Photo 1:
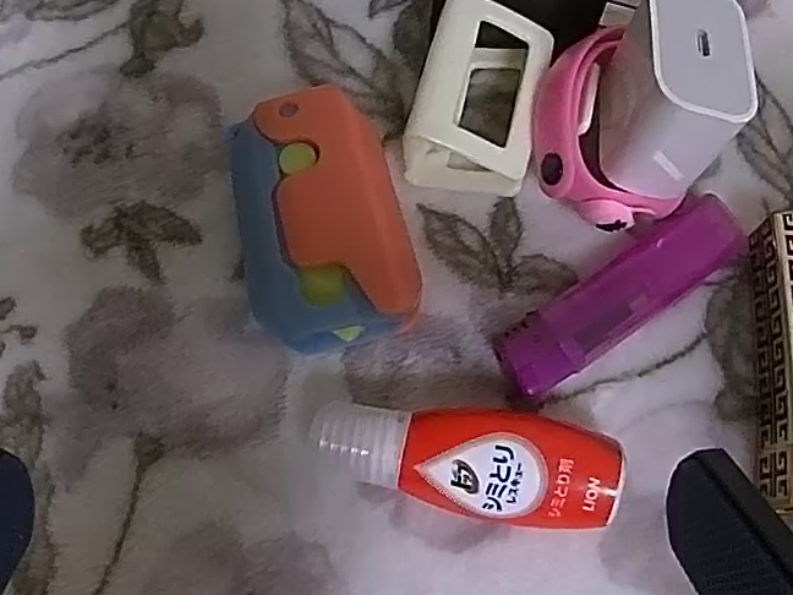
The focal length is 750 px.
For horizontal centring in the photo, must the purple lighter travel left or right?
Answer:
left
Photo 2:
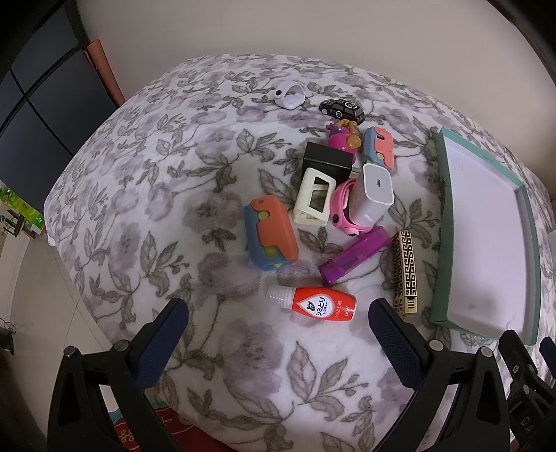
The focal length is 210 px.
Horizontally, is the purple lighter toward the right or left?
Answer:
right
